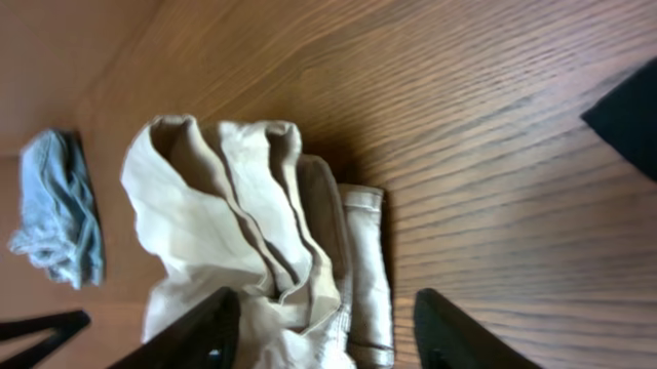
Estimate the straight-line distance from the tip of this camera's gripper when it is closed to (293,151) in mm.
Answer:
129

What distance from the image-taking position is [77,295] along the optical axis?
0.739 meters

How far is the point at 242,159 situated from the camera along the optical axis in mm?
219

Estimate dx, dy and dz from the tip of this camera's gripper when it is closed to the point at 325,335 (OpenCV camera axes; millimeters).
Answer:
(1, 78, 151)

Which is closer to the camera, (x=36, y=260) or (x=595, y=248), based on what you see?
(x=595, y=248)

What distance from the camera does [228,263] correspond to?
257 millimetres

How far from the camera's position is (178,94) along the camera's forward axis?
0.407m

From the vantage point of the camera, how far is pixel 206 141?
0.239 meters

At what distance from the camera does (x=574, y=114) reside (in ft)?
0.601

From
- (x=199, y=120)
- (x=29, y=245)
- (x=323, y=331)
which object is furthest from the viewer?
(x=29, y=245)

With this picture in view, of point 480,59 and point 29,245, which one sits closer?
point 480,59

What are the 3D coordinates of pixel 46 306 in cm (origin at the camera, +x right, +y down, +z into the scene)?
(-71.5, 31.8, 84.6)

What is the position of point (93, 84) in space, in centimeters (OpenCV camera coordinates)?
(-38.4, -16.4, 54.7)

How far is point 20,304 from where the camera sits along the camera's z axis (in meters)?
0.810

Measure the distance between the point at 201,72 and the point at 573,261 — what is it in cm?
37.8

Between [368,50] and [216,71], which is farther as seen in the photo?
[216,71]

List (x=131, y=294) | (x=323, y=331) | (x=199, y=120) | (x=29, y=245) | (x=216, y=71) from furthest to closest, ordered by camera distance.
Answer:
1. (x=29, y=245)
2. (x=131, y=294)
3. (x=199, y=120)
4. (x=216, y=71)
5. (x=323, y=331)

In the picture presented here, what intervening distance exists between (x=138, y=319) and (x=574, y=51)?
662 millimetres

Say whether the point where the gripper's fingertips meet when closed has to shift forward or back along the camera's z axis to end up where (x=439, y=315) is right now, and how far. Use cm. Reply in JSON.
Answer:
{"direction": "back", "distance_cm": 2.1}

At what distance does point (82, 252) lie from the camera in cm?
59.3

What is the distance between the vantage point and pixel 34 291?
833 mm

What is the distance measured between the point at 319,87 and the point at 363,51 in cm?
4.8

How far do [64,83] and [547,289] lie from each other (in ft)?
2.233

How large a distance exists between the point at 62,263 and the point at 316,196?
656 millimetres

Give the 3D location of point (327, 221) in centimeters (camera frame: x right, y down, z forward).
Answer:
(0.2, 2.9, 24.9)

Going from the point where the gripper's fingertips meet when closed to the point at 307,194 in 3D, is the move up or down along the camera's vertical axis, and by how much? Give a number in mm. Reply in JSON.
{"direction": "up", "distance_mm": 27}

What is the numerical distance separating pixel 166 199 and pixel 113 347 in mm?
572
